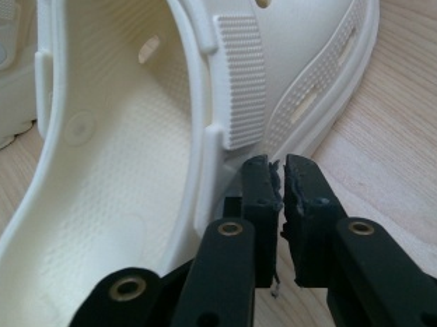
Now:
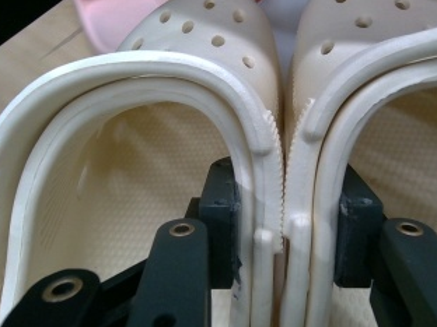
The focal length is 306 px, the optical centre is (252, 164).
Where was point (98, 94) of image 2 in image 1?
out of view
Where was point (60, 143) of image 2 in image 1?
out of view
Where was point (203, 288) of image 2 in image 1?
on the gripper
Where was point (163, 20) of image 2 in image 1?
out of view
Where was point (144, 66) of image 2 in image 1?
out of view
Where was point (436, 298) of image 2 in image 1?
on the gripper
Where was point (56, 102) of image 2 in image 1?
out of view
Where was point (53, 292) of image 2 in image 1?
on the gripper
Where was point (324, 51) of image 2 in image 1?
out of view
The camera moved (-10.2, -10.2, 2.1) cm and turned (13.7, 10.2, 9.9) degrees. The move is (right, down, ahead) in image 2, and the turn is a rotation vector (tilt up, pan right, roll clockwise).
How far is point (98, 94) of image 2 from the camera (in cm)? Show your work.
Match in image 1: out of view, so can't triangulate
Estimated depth ≈ 9.0 cm
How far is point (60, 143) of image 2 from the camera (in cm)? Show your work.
Match in image 1: out of view, so can't triangulate
Estimated depth ≈ 10.0 cm
